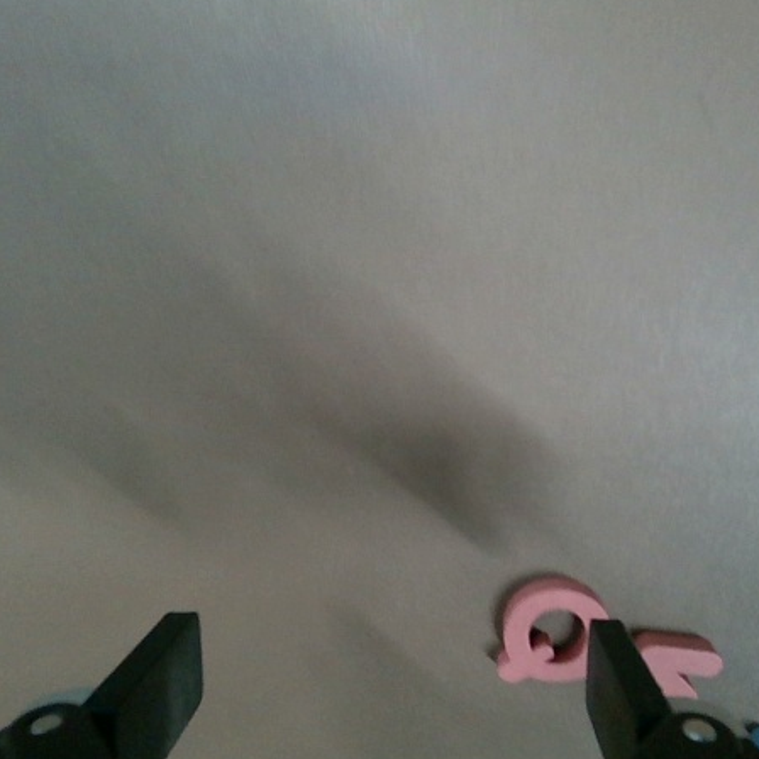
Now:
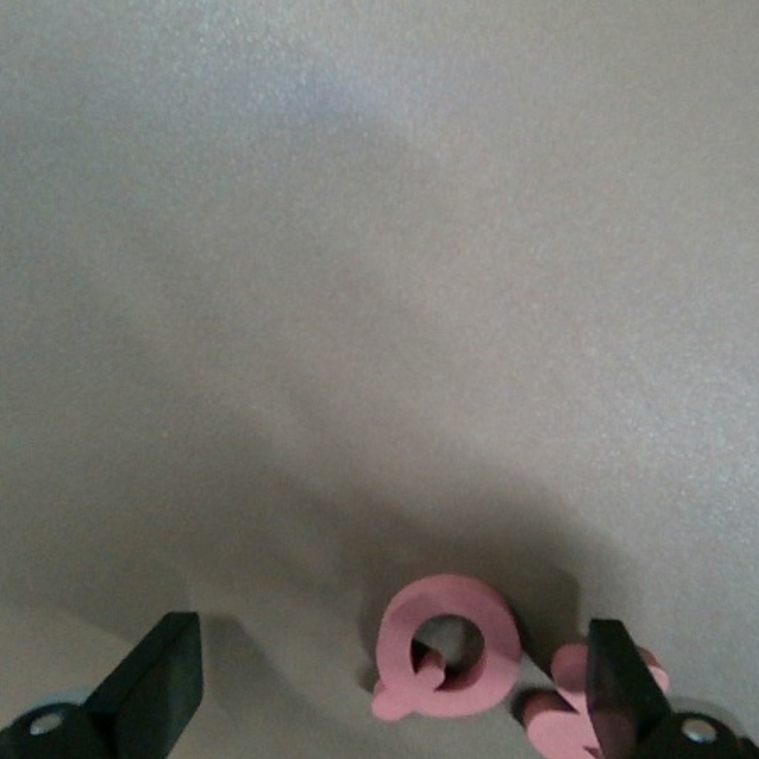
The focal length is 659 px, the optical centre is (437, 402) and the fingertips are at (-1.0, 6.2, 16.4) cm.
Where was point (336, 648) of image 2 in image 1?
[470, 628]
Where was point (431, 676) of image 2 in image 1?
[543, 652]
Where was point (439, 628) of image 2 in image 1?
[551, 619]
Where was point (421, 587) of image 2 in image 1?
[537, 589]
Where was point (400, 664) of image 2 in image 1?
[520, 643]
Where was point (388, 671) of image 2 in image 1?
[511, 647]
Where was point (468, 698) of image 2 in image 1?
[571, 669]
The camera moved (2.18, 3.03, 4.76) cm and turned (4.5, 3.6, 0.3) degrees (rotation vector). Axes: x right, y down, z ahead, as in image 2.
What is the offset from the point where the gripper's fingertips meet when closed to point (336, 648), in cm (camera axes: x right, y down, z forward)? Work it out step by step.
Same point in image 1: (470, 628)
Lens distortion: small
With the camera's turn undone = (470, 628) rotated by (-4.5, -3.6, -0.3) degrees = (430, 687)
Disparity in x = 430 − 336 = 94 px
Pixels from centre = 430 − 437 = -7 px
Depth = (focal length × move right − pixels from centre × move ahead) ÷ disparity = (659 × 2.18 − (-7) × 4.76) ÷ 94 = (1436.62 − (-33.32)) ÷ 94 = 1469.94 ÷ 94 = 15.6 cm
Right of the camera = (x − centre x) × depth ÷ focal length = (336 − 437) × 15.6 ÷ 659 = -2.4 cm
Down from the camera = (y − centre y) × depth ÷ focal length = (648 − 402) × 15.6 ÷ 659 = 5.8 cm
From the fingertips = (right, down, depth) − fingertips = (-2.4, 5.8, 15.6) − (-1.0, 6.2, 16.4) = (-1.4, -0.4, -0.8) cm
Is that point where the fingertips would close? yes
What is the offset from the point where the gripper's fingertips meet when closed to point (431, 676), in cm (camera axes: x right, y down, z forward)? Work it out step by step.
Same point in image 1: (543, 652)
Lens distortion: small
With the camera's turn undone = (543, 652) rotated by (-4.5, -3.6, -0.3) degrees = (505, 710)
Disparity in x = 505 − 431 = 74 px
Pixels from centre = 505 − 437 = 68 px
Depth = (focal length × move right − pixels from centre × move ahead) ÷ disparity = (659 × 2.18 − 68 × 4.76) ÷ 74 = (1436.62 − 323.68) ÷ 74 = 1112.94 ÷ 74 = 15.0 cm
Right of the camera = (x − centre x) × depth ÷ focal length = (431 − 437) × 15.0 ÷ 659 = -0.1 cm
Down from the camera = (y − centre y) × depth ÷ focal length = (676 − 402) × 15.0 ÷ 659 = 6.2 cm
From the fingertips = (right, down, depth) − fingertips = (-0.1, 6.2, 15.0) − (-1.0, 6.2, 16.4) = (0.9, 0.0, -1.4) cm
Is that point where the fingertips would close? yes
